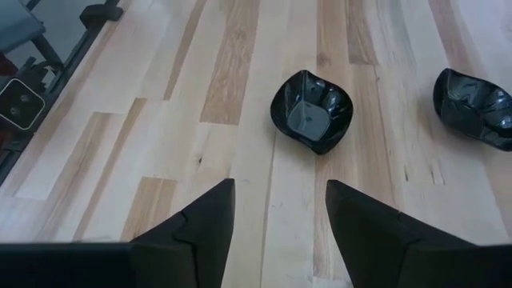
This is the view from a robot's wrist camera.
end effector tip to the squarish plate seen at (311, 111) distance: 20.8 cm.
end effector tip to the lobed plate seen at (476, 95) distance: 30.6 cm.
